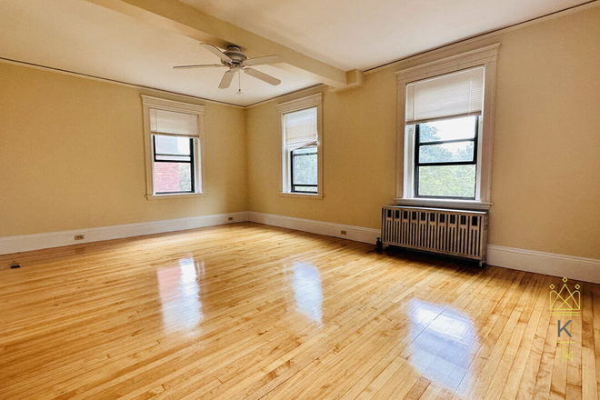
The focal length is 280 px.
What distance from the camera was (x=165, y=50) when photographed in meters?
3.92

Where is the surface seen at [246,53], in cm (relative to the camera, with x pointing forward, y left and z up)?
(350, 67, 184)

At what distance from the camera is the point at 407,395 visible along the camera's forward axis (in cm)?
151

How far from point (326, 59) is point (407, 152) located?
6.26ft

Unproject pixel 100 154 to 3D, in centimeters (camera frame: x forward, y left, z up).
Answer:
(520, 370, 85)

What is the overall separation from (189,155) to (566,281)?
22.1ft

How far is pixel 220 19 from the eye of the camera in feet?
10.5

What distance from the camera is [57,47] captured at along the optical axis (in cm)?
384

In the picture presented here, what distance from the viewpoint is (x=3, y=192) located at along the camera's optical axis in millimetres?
4344

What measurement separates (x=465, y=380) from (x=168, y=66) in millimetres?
5304

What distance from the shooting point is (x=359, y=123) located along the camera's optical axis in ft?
16.1

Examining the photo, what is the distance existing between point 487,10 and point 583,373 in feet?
11.1

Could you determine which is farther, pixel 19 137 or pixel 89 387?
pixel 19 137

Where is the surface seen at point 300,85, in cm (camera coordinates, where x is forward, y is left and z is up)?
(555, -1, 228)

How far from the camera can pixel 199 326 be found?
2.25 metres

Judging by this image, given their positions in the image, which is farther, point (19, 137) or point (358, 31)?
point (19, 137)

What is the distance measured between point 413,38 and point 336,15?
1183 millimetres

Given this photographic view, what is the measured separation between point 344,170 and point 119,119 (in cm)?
439

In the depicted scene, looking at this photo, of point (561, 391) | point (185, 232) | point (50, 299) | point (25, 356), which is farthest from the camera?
point (185, 232)

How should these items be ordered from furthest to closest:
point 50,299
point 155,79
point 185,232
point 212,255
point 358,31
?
point 185,232, point 155,79, point 212,255, point 358,31, point 50,299

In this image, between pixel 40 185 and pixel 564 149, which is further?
pixel 40 185

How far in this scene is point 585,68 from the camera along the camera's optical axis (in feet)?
9.77

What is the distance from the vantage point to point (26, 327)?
7.45 feet
